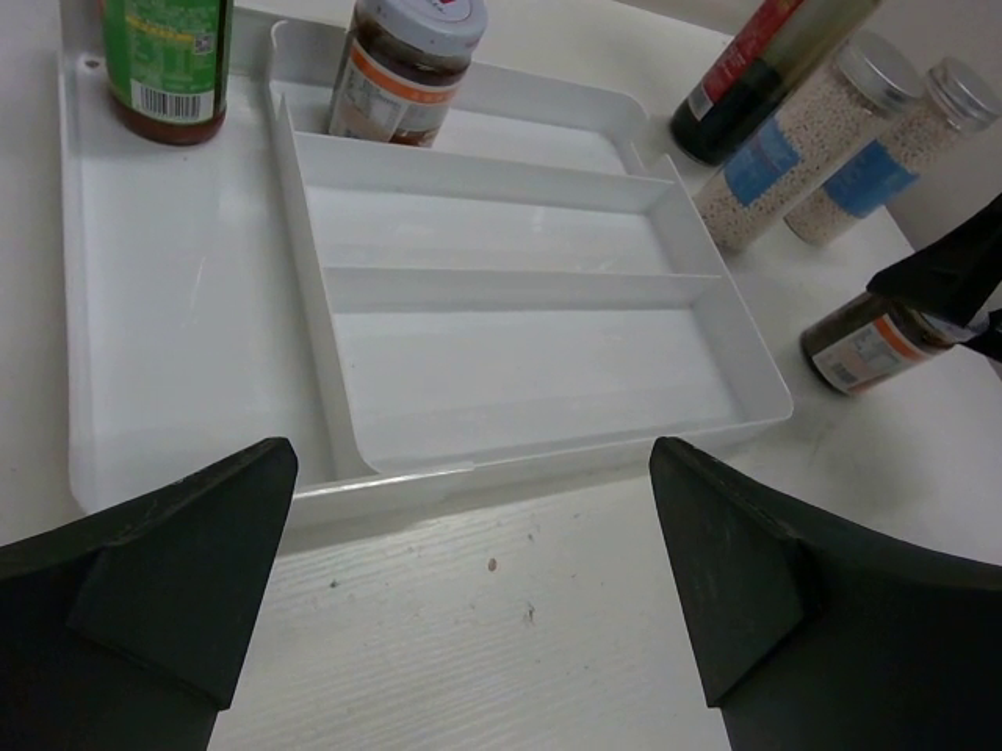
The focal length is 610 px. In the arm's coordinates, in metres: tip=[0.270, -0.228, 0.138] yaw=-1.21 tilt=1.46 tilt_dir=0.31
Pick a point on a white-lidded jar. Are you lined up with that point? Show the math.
White-lidded jar: at (409, 47)
Spot straight below the gripper: (347, 577)
Gap right in the image: about -0.022 m (as if seen from straight overhead; perspective puts the point's pixel right of the landing spot)
Gap up in the image: about 0.218 m
Image right, in the arm's axes = (cos(yaw), sin(yaw)) = (cos(-1.21), sin(-1.21)) = (0.353, -0.936)
Image up, in the arm's axes = (-sin(yaw), cos(yaw)) = (0.936, 0.353)
Move = gap right * image right + gap up * image up = -0.022 * (0.353, -0.936) + 0.218 * (0.936, 0.353) = (0.196, 0.098) m
Target = tip + move = (0.270, -0.228) + (0.196, 0.098) = (0.466, -0.130) m
Distance to move = sqrt(0.196^2 + 0.098^2) = 0.219 m
Lined up (within 0.02 m)? 0.219 >= 0.02, so no
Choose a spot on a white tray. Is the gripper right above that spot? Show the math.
White tray: at (193, 359)
Spot straight below the gripper: (347, 577)
Gap right in the image: about -0.078 m
Gap up in the image: about 0.082 m
Image right, in the arm's axes = (cos(yaw), sin(yaw)) = (cos(-1.21), sin(-1.21)) = (0.353, -0.936)
Image up, in the arm's axes = (-sin(yaw), cos(yaw)) = (0.936, 0.353)
Move = gap right * image right + gap up * image up = -0.078 * (0.353, -0.936) + 0.082 * (0.936, 0.353) = (0.049, 0.102) m
Target = tip + move = (0.270, -0.228) + (0.049, 0.102) = (0.319, -0.126) m
Distance to move = sqrt(0.049^2 + 0.102^2) = 0.113 m
Lined up (within 0.02 m)? 0.113 >= 0.02, so no
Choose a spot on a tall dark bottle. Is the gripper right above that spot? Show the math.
Tall dark bottle: at (791, 35)
Spot straight below the gripper: (347, 577)
Gap right in the image: about 0.235 m
Gap up in the image: about 0.371 m
Image right, in the arm's axes = (cos(yaw), sin(yaw)) = (cos(-1.21), sin(-1.21)) = (0.353, -0.936)
Image up, in the arm's axes = (-sin(yaw), cos(yaw)) = (0.936, 0.353)
Move = gap right * image right + gap up * image up = 0.235 * (0.353, -0.936) + 0.371 * (0.936, 0.353) = (0.430, -0.089) m
Target = tip + move = (0.270, -0.228) + (0.430, -0.089) = (0.700, -0.317) m
Distance to move = sqrt(0.430^2 + (-0.089)^2) = 0.439 m
Lined up (within 0.02 m)? 0.439 >= 0.02, so no
